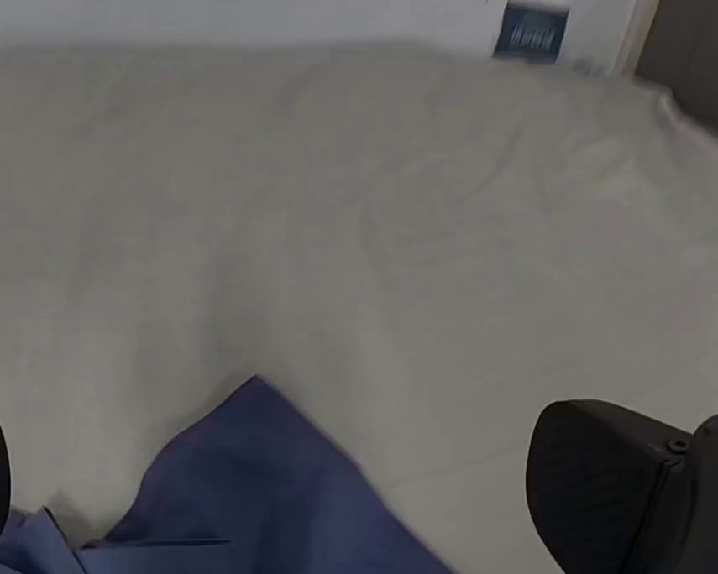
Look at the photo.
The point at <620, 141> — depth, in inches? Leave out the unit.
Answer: 27.4
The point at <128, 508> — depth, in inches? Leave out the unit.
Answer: 10.6
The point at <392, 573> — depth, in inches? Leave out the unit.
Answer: 10.9
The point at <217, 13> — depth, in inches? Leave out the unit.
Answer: 29.5
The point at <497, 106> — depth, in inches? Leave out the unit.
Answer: 28.2
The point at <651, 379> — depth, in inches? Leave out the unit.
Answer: 16.2
